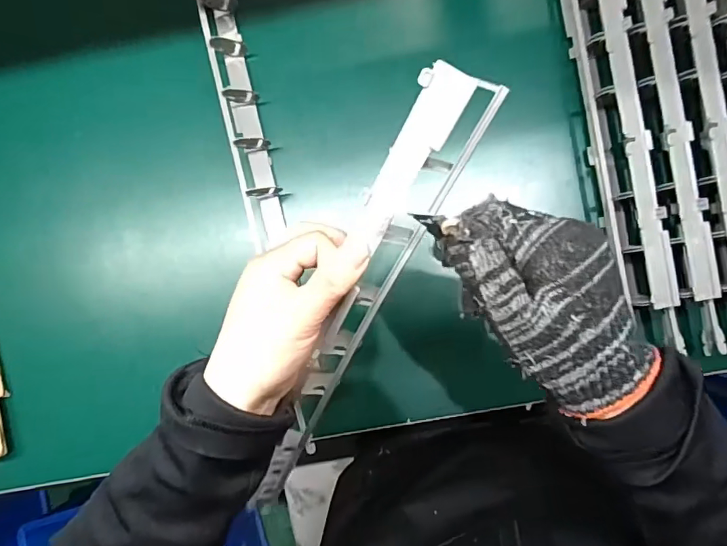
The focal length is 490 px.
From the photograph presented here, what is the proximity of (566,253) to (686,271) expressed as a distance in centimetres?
26.2

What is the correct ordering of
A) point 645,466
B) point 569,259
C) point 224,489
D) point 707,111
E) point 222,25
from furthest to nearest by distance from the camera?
point 222,25 > point 707,111 > point 224,489 > point 645,466 > point 569,259

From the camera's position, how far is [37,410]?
1.599 ft

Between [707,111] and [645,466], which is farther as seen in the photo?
[707,111]

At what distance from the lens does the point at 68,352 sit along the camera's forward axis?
1.612ft

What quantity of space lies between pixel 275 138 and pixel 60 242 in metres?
0.243

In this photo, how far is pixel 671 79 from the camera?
408mm

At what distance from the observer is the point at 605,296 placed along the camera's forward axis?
0.222 meters

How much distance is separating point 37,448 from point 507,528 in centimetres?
46.1

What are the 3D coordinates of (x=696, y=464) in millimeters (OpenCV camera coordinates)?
(165, 95, 242)

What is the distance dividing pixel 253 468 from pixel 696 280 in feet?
1.234

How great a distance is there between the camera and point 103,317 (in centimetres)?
49.2

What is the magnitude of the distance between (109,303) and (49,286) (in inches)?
2.49

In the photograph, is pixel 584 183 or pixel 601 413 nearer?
pixel 601 413

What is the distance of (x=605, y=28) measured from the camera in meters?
0.413

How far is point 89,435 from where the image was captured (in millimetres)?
481

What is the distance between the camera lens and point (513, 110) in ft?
1.610

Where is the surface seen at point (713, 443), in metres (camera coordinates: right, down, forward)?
(0.175, 0.085, 0.243)

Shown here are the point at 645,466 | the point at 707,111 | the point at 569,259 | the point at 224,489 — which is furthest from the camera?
the point at 707,111

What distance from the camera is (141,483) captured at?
0.891ft

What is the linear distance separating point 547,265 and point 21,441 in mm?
528

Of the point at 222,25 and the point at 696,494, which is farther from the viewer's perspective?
the point at 222,25

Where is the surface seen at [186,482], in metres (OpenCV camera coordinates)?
(-0.097, 0.115, 0.268)
